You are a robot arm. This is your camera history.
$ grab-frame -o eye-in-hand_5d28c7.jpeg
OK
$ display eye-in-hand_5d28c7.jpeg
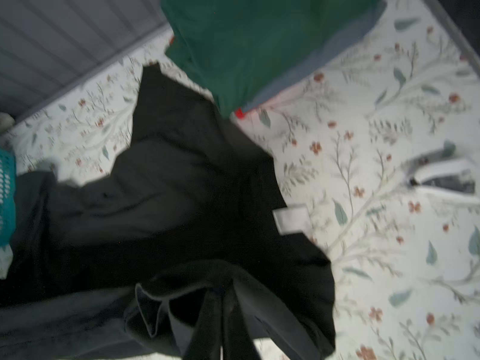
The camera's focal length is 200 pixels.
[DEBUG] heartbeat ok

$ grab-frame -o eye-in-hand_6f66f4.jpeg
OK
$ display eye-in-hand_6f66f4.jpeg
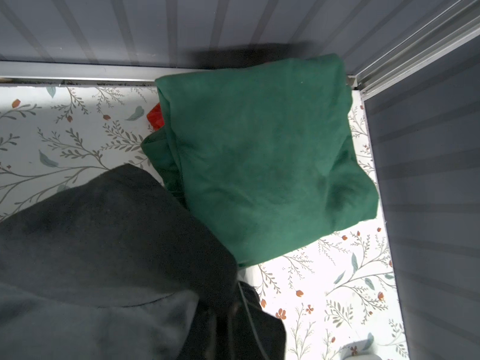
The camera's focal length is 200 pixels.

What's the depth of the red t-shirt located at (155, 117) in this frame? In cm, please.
25.9 cm.
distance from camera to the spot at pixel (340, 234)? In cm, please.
33.9 cm.
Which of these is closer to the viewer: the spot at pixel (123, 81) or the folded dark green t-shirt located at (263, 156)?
The folded dark green t-shirt located at (263, 156).
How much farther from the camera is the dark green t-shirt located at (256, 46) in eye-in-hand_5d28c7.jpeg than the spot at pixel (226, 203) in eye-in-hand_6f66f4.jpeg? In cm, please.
4.1 cm.
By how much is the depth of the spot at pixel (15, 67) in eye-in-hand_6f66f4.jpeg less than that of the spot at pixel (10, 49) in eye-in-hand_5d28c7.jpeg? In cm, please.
10.2 cm.
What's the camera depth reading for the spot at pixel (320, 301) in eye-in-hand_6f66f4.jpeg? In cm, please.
31.5 cm.
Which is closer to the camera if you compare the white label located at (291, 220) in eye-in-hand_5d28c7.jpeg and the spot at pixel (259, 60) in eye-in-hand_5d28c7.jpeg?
The spot at pixel (259, 60) in eye-in-hand_5d28c7.jpeg.
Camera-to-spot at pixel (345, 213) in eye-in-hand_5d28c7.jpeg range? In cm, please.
28.6 cm.
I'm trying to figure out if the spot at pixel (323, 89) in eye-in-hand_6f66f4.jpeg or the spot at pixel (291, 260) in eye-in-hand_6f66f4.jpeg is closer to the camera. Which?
The spot at pixel (323, 89) in eye-in-hand_6f66f4.jpeg.
